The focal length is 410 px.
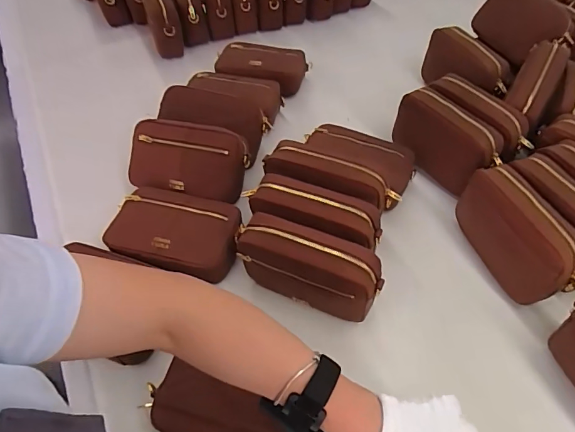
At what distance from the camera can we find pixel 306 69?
0.93 m

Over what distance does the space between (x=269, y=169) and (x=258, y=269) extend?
0.498 ft

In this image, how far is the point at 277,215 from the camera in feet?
1.83

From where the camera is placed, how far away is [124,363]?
55.5 centimetres

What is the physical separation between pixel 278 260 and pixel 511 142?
1.422ft

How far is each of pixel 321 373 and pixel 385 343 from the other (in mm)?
200

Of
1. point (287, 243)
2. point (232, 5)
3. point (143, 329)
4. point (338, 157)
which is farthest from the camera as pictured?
point (232, 5)

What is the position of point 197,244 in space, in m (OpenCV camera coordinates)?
(-0.135, 0.043, 0.625)

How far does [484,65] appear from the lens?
789 mm

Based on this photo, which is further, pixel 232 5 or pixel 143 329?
pixel 232 5

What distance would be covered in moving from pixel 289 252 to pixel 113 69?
28.55 inches

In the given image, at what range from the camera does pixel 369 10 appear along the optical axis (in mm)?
1122

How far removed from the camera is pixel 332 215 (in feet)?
1.82

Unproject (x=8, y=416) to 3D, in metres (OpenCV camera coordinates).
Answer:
(-0.137, 0.099, 0.210)

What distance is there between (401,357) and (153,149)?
0.50 metres

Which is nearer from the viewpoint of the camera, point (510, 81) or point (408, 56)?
point (510, 81)

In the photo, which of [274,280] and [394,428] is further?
[274,280]

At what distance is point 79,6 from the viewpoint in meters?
1.12

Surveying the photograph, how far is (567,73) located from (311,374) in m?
0.73

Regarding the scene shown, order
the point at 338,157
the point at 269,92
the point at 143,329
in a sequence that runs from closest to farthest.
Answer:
the point at 143,329 → the point at 338,157 → the point at 269,92

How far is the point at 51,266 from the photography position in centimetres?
27.0

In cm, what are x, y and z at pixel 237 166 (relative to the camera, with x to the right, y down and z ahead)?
(-8.1, -8.1, 67.6)

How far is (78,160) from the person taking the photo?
33.98 inches
